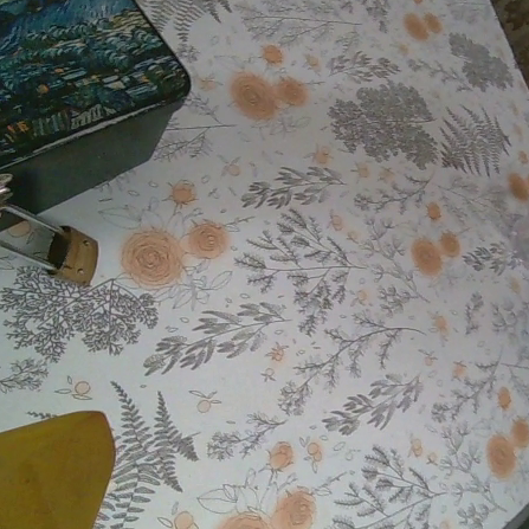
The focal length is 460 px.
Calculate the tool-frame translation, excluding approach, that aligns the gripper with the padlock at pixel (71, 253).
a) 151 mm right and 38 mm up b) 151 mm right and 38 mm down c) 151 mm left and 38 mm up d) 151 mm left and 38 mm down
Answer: d
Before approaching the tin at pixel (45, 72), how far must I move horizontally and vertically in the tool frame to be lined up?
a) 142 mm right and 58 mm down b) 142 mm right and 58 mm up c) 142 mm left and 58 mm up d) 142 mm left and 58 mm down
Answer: c
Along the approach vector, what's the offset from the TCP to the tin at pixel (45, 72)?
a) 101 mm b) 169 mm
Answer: b
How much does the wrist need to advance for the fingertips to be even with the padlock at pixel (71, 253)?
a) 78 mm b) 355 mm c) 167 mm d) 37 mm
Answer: c
